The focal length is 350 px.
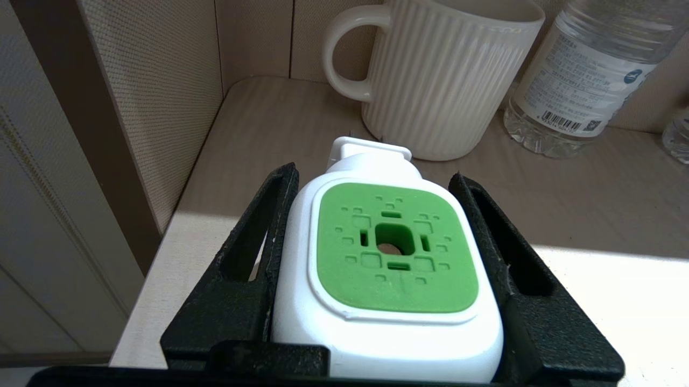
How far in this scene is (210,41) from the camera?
20.5 cm

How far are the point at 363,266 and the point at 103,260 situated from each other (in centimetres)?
53.5

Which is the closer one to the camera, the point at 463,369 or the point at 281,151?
the point at 463,369

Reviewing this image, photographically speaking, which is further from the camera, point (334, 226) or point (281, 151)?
point (281, 151)

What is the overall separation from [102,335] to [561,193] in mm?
764

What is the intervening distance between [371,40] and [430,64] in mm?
72

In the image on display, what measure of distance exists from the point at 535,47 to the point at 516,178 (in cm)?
10.6

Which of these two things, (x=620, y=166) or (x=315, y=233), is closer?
(x=315, y=233)

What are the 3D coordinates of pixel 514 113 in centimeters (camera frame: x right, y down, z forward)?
(12.7, -6.0, 26.2)

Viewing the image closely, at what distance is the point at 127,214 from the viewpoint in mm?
142

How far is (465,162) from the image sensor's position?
0.24 metres

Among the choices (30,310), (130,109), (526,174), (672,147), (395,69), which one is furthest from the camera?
(30,310)

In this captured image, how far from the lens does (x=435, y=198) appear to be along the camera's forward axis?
0.10 metres

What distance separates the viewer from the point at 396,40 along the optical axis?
194 mm

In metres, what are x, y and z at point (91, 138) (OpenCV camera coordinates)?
(-0.085, -0.018, 0.114)

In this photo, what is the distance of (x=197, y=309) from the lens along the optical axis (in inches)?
2.75

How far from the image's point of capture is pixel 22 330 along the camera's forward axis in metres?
0.60

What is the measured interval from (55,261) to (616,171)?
0.65 meters

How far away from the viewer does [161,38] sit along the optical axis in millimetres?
134

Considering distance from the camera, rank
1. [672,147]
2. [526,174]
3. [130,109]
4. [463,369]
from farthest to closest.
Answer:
[672,147]
[526,174]
[130,109]
[463,369]

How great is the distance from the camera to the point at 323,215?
86 mm

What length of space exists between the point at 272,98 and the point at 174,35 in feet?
0.35

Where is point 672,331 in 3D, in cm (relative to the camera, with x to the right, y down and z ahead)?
(15.1, 6.4, 15.9)
